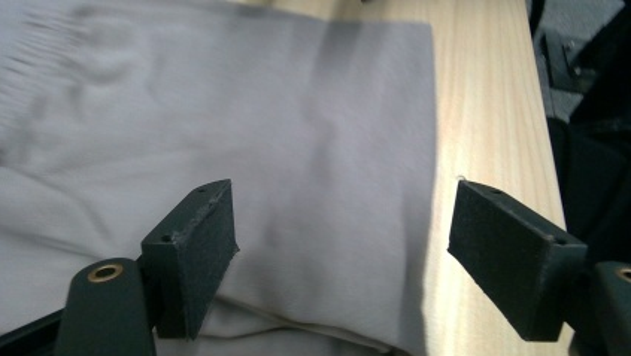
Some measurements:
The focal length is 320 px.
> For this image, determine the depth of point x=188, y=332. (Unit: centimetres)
7.0 centimetres
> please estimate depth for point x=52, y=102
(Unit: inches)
6.9 inches
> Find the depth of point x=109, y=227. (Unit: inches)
5.7 inches
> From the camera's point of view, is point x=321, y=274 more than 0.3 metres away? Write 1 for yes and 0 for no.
0
